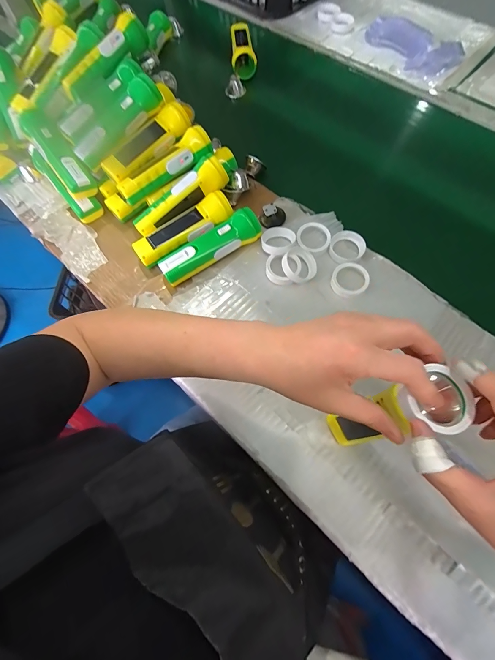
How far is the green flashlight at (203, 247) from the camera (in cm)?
46.1
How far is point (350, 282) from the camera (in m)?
0.43
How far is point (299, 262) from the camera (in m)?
0.45
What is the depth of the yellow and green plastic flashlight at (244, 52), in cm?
68.1
